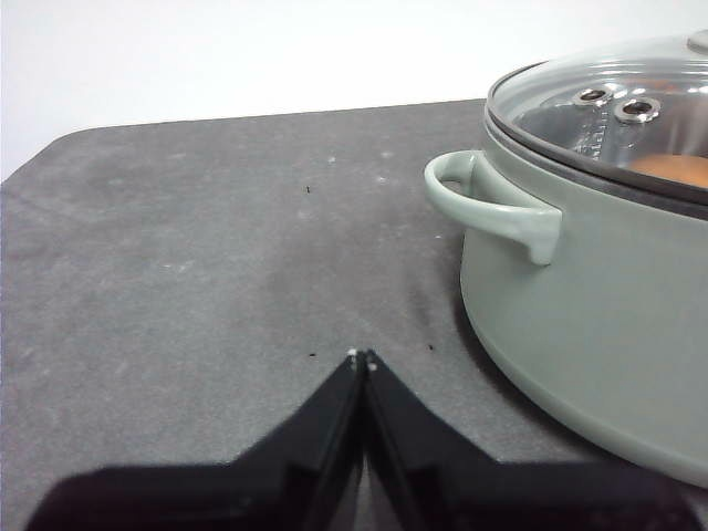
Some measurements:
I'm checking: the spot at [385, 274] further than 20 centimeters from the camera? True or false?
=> True.
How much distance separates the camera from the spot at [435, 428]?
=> 8.9 centimeters.
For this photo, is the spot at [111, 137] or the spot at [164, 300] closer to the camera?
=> The spot at [164, 300].
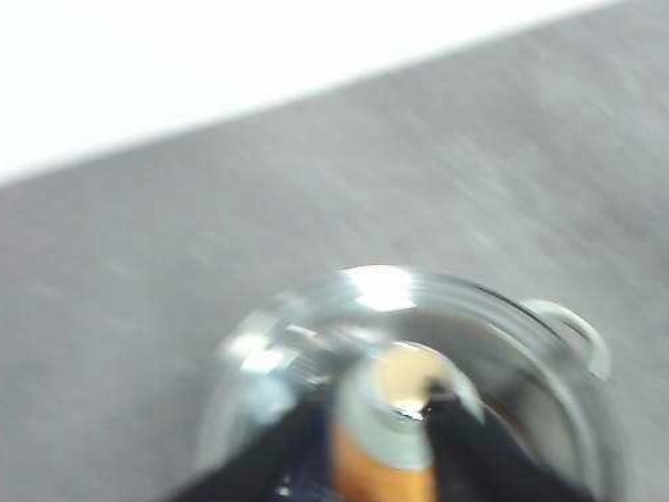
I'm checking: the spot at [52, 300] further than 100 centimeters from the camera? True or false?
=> False.
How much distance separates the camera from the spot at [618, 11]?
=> 95.1 centimeters.
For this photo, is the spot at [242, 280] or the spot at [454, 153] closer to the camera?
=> The spot at [242, 280].
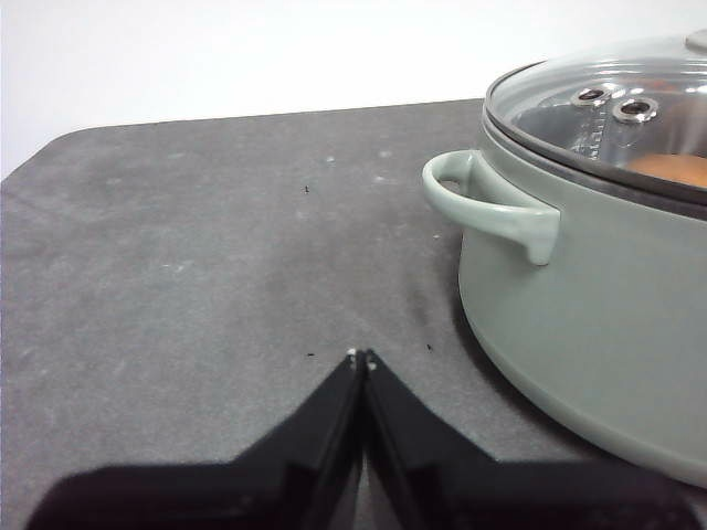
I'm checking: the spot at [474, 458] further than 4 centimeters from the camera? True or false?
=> True.
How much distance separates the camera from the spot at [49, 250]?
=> 42.7 centimeters.
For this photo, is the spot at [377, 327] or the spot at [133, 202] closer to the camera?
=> The spot at [377, 327].
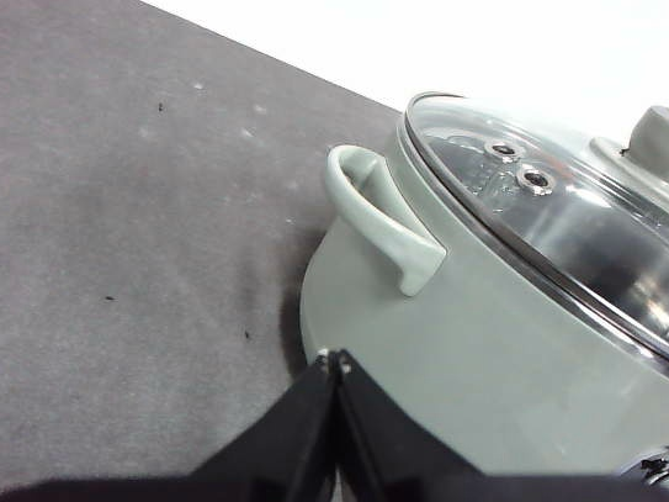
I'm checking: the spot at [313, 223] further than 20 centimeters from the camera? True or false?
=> True.
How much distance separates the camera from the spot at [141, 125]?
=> 43.5 centimeters.
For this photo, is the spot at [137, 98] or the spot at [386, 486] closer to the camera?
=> The spot at [386, 486].
